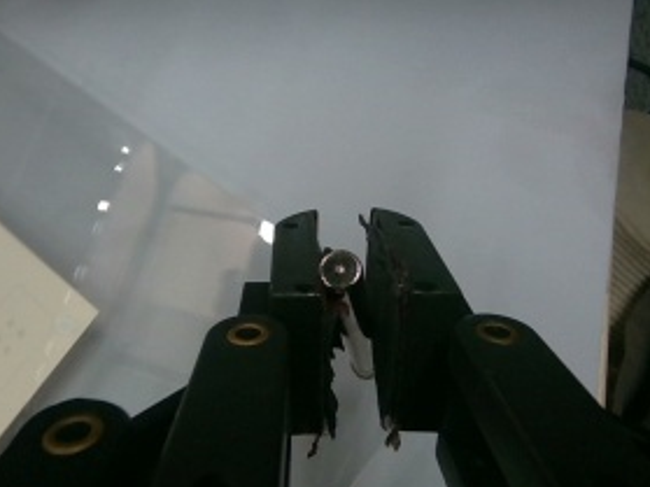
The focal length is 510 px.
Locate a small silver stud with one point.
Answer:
[338, 269]

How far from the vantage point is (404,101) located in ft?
0.628

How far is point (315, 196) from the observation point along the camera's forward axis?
0.179 m

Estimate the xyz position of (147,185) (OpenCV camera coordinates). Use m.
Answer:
(-0.069, -0.023, 0.192)

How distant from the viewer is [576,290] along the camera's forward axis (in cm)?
15.2

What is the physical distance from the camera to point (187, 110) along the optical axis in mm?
206

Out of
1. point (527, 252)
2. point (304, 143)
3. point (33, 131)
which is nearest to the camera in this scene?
point (527, 252)

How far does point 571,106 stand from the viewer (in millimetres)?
179

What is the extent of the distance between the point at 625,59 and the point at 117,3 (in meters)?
0.229

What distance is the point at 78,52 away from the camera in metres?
0.236

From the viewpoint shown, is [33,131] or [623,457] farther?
[33,131]

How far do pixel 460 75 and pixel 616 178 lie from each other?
0.065 meters

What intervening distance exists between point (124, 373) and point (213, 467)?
125 mm

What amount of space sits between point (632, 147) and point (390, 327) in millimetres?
219

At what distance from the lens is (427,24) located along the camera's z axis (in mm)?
206

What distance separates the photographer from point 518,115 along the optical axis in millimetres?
181

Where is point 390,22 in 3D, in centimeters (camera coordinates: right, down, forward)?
(2.7, -9.2, 21.0)

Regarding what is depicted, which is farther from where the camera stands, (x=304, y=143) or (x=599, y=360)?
(x=304, y=143)
